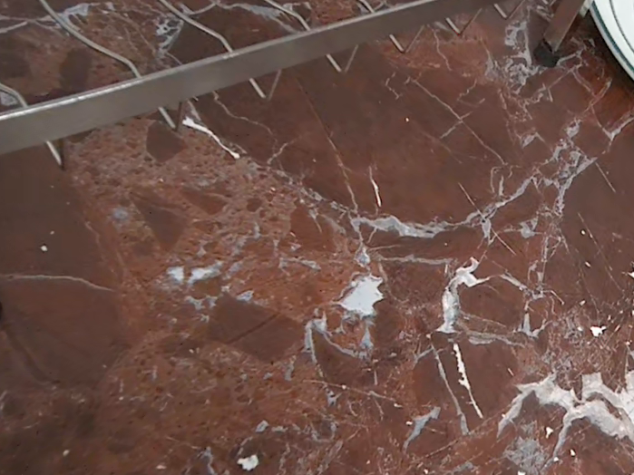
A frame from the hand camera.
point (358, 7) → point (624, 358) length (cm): 22.8
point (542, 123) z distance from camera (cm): 34.3
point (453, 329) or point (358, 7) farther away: point (358, 7)
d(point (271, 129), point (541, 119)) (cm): 15.5
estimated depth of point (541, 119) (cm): 34.6
